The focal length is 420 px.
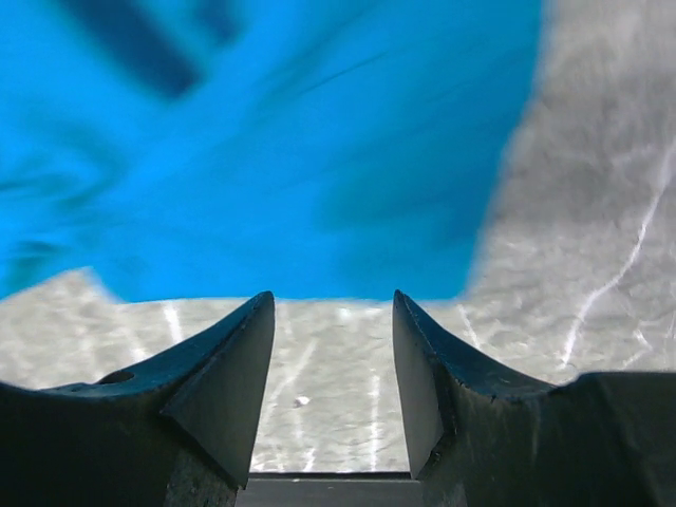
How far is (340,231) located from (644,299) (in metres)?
0.13

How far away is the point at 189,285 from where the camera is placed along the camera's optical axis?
0.23m

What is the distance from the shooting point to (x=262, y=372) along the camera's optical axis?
13.0 centimetres

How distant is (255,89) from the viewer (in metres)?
0.16

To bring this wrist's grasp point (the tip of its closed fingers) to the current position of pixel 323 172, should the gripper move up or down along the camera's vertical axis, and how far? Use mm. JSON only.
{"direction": "up", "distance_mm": 52}

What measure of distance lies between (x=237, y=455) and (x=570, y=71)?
0.15 meters

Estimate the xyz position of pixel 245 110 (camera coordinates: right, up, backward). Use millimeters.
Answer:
(-41, 58, -170)

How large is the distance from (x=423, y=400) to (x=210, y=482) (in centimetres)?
4.6

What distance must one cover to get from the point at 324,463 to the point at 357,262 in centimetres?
17.4

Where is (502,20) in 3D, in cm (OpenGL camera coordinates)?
(5.0, 7.4, -13.2)

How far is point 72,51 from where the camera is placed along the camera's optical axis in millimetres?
176

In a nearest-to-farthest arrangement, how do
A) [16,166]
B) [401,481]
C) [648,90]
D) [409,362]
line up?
[409,362] → [648,90] → [16,166] → [401,481]

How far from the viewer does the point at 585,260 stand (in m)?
0.17

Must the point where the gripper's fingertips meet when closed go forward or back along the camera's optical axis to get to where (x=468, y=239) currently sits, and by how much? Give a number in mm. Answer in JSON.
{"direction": "forward", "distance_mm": 26}

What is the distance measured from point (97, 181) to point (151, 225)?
0.03m

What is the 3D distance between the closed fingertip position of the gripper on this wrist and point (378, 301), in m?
0.06

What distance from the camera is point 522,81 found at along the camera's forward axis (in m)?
0.14

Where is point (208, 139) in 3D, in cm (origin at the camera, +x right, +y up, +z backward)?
(-6.0, 4.9, -18.1)

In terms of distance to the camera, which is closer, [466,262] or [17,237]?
[466,262]

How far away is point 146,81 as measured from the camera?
0.572 ft

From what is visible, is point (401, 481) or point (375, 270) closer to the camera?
point (375, 270)

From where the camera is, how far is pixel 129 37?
0.17m

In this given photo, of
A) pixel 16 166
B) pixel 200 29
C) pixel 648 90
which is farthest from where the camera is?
pixel 16 166

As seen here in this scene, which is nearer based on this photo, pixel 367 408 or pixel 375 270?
pixel 375 270

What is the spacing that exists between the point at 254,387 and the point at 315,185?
0.302ft

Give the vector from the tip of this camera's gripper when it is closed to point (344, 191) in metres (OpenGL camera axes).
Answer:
(0.005, 0.044, -0.028)

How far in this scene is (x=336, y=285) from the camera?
204 mm
